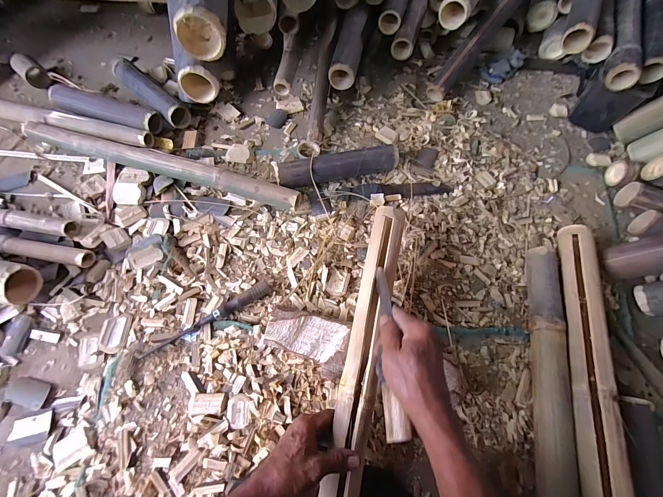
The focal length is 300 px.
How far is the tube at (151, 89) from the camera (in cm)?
72.9
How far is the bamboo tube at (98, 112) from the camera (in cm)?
70.3
